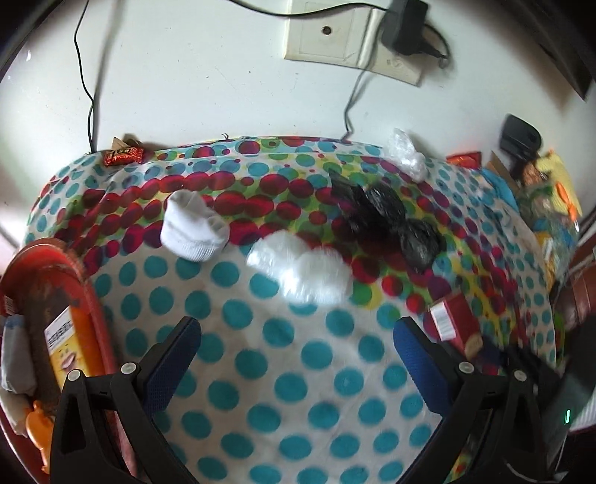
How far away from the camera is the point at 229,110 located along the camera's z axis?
240 millimetres

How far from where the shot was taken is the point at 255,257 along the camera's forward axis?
0.165 meters

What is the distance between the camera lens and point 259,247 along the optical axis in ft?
0.540

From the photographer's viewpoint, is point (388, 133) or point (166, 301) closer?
point (166, 301)

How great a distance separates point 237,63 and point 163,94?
99 millimetres

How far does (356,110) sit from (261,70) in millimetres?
135

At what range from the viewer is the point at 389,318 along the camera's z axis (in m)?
0.186

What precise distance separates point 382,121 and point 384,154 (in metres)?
0.051

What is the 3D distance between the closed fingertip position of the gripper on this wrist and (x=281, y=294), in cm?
5.8

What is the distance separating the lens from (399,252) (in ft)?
0.722

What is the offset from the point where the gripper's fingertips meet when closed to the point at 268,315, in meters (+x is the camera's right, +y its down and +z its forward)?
(-0.023, 0.014, 0.046)

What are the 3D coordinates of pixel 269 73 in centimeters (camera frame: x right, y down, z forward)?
(-3.2, -20.6, 20.3)

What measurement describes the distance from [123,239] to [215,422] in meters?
0.195

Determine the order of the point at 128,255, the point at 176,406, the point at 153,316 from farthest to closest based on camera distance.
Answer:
1. the point at 128,255
2. the point at 153,316
3. the point at 176,406

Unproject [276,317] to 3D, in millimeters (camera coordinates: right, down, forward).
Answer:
(-17, 51, 177)

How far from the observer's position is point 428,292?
0.664 ft

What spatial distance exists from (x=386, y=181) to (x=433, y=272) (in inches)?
5.12

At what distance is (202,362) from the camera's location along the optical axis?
0.152 meters

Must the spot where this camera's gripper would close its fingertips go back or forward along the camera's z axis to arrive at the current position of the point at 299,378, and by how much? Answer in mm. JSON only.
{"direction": "forward", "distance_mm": 26}

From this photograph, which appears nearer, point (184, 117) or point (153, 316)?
point (153, 316)

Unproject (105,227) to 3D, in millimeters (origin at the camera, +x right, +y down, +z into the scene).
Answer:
(-217, -29, 191)

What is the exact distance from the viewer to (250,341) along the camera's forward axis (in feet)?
0.542

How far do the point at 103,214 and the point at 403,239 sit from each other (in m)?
0.329

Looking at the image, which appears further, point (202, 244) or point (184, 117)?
point (184, 117)

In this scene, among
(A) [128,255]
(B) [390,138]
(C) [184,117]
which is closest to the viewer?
(A) [128,255]

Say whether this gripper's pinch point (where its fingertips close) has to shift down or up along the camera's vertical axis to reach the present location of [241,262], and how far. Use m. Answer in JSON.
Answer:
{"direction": "up", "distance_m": 0.026}

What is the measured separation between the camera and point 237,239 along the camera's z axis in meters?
0.207
